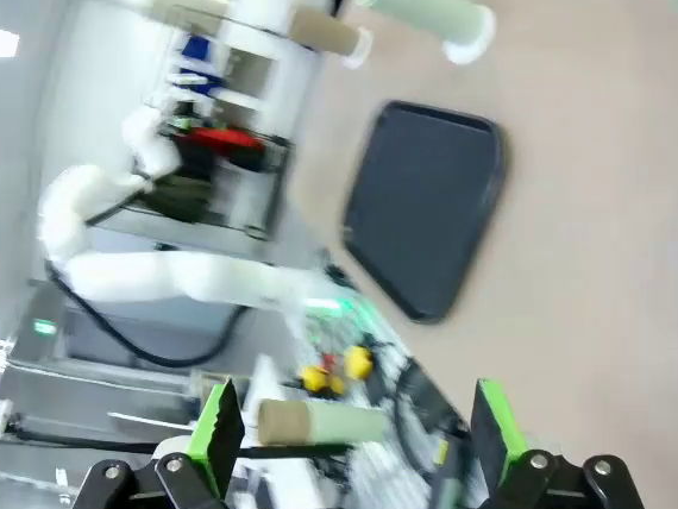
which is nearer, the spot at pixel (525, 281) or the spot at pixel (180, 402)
spot at pixel (525, 281)
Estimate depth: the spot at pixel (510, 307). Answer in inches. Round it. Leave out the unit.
16
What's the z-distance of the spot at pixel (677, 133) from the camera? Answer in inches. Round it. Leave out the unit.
10
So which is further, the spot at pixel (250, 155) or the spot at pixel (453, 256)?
spot at pixel (250, 155)
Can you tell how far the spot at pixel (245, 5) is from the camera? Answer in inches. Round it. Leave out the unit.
144
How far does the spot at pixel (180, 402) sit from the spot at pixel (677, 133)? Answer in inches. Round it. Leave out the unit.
162
